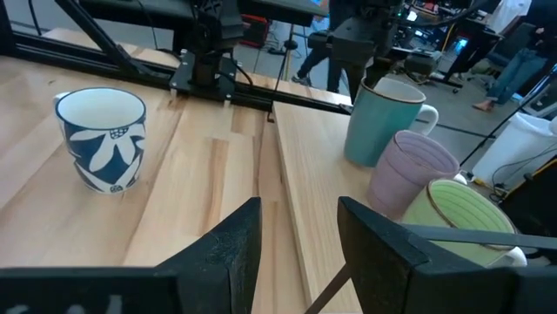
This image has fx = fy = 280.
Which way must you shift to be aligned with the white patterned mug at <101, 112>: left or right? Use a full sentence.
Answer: The white patterned mug at <101, 112> is positioned to the gripper's left.
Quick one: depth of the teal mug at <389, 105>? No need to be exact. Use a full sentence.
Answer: Along the camera's viewing axis, the teal mug at <389, 105> is 15 in out.
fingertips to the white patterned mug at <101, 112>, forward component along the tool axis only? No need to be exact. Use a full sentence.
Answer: Ignoring sideways offset, the white patterned mug at <101, 112> is ahead of the fingertips along the gripper's axis by 9 in.
